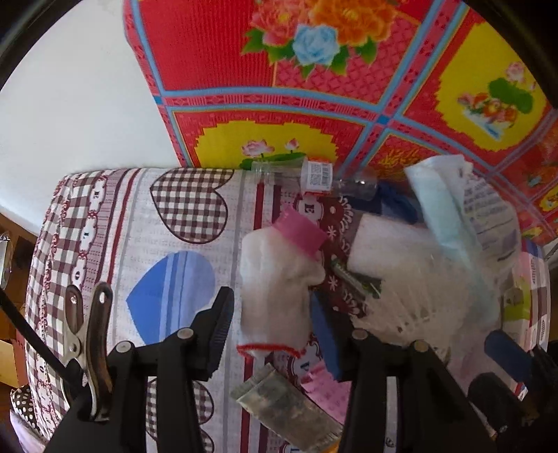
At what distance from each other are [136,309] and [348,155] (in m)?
0.197

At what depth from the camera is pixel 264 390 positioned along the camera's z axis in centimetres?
11.6

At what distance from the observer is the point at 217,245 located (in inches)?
5.85

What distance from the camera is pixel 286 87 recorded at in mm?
97

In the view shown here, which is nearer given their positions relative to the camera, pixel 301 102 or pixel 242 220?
pixel 301 102

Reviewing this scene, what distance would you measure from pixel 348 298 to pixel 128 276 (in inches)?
6.48

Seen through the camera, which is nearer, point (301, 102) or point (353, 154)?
point (301, 102)

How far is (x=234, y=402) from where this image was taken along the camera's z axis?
112 millimetres

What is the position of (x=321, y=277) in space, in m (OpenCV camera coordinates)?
(0.030, 0.024, 0.122)

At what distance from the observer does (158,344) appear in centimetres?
7.0

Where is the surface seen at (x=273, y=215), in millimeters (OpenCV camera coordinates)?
(3, -17, 158)

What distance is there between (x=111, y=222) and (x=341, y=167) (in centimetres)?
19.7

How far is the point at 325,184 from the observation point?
5.72 inches

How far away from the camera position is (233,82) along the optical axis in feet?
0.308

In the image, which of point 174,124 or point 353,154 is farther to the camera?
point 353,154

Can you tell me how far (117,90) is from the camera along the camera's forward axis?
90mm

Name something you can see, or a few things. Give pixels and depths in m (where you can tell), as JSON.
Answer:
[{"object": "flattened grey-green sachet", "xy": [289, 407], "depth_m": 0.110}, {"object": "bed", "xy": [167, 223], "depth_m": 0.150}, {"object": "pink cap", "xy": [301, 233], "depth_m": 0.122}, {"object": "clear plastic bottle", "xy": [313, 174]}, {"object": "red floral quilt", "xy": [215, 52]}, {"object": "white glove", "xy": [276, 274], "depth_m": 0.110}]

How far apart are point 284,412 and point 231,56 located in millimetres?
213
